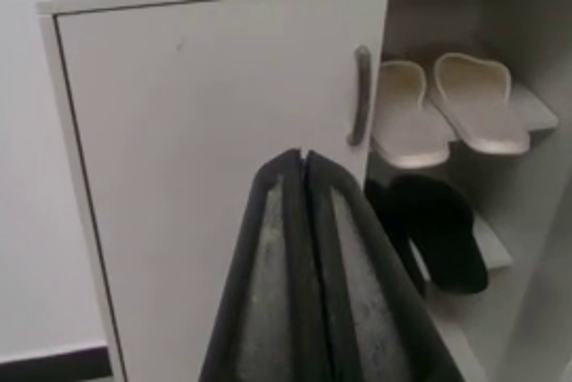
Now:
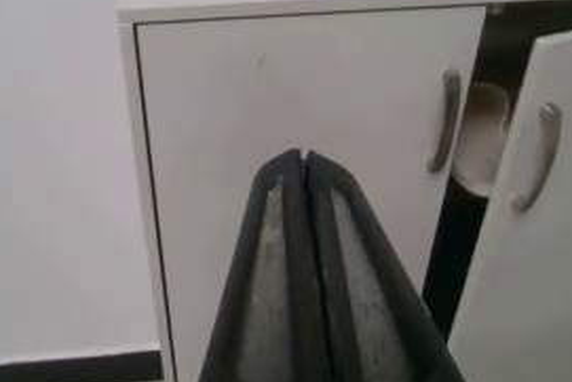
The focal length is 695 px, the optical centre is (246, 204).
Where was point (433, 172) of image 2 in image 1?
[353, 145]
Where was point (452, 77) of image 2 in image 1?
[363, 54]
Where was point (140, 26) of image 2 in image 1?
[60, 16]
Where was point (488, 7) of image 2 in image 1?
out of view
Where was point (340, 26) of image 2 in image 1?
[254, 10]
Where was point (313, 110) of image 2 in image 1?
[235, 92]
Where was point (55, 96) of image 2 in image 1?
out of view
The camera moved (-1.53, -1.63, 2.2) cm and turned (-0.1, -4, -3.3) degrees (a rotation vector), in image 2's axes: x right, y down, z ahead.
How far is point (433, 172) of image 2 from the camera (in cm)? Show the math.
In image 1: (353, 145)
Lens distortion: small
Corrected for the turn = (353, 145) rotated by (0.1, 4, 3.3) degrees = (407, 151)
Shift in x = 407 − 433 = -26 px
Pixels from centre = 407 − 246 = 161 px
Depth = (focal length × move right − pixels from centre × move ahead) / shift = (695 × (-1.53) − 161 × 2.2) / (-26) = (-1063.35 − 354.2) / (-26) = -1417.55 / (-26) = 54.5 cm
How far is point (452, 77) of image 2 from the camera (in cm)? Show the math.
In image 1: (363, 54)
Lens distortion: small
Corrected for the turn = (363, 54) rotated by (0.1, 4, 3.3) degrees = (422, 59)
Shift in x = 422 − 452 = -30 px
Pixels from centre = 422 − 246 = 176 px
Depth = (focal length × move right − pixels from centre × move ahead) / shift = (695 × (-1.53) − 176 × 2.2) / (-30) = (-1063.35 − 387.2) / (-30) = -1450.55 / (-30) = 48.4 cm
